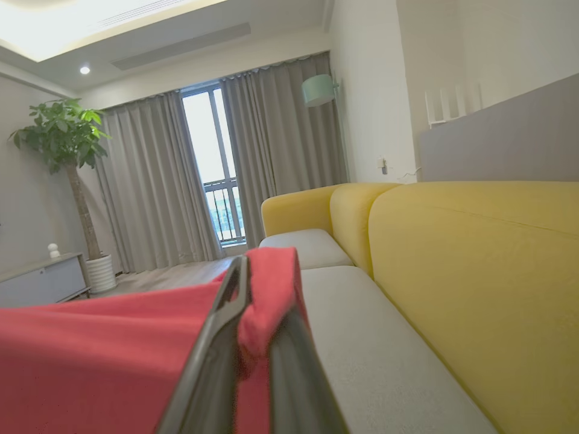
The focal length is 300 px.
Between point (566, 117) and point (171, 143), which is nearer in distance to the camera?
point (566, 117)

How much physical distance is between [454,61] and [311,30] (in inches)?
86.45

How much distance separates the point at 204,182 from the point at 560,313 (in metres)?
3.539

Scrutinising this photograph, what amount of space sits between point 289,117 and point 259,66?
616 millimetres

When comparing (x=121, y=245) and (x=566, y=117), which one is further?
(x=121, y=245)

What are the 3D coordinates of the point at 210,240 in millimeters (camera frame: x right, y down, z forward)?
(-957, 280, 3517)

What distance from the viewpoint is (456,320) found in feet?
2.106

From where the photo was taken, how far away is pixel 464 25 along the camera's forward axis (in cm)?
147.5

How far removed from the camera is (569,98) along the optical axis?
711mm

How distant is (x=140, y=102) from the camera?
11.100 ft

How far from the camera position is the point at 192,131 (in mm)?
3559

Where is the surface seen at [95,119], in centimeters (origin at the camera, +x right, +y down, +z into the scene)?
(-191.8, -98.2, 278.7)

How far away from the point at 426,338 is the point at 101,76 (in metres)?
3.889

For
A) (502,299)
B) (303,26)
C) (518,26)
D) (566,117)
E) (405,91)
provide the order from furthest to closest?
1. (303,26)
2. (405,91)
3. (518,26)
4. (566,117)
5. (502,299)

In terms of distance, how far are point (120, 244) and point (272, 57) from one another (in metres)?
2.824

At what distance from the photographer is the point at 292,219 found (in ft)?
8.527

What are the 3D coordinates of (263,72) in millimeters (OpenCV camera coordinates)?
(-291, -1589, 3370)

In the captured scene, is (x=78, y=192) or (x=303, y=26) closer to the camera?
(x=78, y=192)

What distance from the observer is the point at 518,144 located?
89.0 centimetres

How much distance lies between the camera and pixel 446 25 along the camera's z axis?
1.496 meters

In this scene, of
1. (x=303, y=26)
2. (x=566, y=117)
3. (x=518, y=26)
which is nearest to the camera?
(x=566, y=117)

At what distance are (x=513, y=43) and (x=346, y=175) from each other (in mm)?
2258

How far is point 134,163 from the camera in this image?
3.441 m
